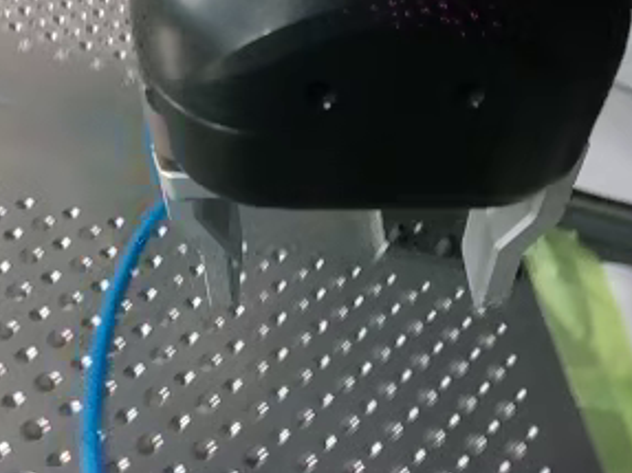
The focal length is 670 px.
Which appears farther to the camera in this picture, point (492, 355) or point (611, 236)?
point (611, 236)

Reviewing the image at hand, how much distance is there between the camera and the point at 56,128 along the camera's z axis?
0.346m

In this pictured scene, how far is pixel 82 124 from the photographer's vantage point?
355 millimetres

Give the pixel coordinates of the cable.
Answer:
(102, 346)

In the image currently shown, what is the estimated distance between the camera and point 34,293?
0.896 ft

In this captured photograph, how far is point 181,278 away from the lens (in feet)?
0.997

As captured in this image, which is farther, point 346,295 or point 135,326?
point 346,295

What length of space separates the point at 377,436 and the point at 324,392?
2.9 centimetres

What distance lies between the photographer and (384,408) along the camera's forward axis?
290 millimetres

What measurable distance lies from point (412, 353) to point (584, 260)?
152 mm

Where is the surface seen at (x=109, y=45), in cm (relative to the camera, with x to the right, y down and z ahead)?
(-12.7, -11.7, 41.3)

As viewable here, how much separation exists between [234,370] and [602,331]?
0.214 m

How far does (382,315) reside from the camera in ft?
1.077

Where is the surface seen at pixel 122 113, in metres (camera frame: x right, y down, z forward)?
(-0.107, -0.068, 0.371)

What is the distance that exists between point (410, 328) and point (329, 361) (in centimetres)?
5.5

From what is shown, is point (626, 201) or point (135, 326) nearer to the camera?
point (135, 326)

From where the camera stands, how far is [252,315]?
0.989 ft

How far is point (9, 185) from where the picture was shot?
0.309 meters
